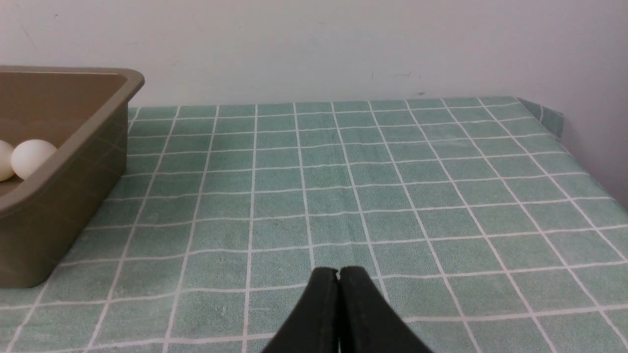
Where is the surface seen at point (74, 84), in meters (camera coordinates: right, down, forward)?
(-0.225, -0.087, 0.432)

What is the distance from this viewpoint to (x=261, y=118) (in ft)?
1.81

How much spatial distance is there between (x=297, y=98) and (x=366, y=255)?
11.95 inches

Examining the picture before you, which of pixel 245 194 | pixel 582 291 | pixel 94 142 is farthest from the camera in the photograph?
pixel 245 194

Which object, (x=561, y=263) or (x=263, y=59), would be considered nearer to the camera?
(x=561, y=263)

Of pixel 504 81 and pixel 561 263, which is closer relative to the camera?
pixel 561 263

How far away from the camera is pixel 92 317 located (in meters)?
0.30

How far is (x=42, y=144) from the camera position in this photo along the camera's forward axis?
1.394ft

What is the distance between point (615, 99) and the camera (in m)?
0.62

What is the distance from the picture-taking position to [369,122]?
0.54 meters

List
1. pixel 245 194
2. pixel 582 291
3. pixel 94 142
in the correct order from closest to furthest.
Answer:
pixel 582 291 < pixel 94 142 < pixel 245 194

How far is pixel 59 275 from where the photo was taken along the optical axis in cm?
33.5

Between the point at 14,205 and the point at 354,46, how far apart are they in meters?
0.41

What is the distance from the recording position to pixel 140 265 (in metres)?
0.34

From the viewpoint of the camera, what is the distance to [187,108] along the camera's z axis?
0.58m

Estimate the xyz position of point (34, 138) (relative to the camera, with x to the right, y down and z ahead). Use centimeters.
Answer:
(-27.9, -3.8, 45.7)

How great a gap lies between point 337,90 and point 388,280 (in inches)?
12.89

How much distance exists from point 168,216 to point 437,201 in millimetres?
240

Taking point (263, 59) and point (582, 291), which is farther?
point (263, 59)

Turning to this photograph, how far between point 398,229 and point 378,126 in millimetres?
189

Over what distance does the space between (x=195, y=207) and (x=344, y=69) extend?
0.28m

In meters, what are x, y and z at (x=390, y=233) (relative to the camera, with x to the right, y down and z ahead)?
(0.064, 0.047, 0.372)

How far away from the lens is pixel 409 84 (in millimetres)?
595
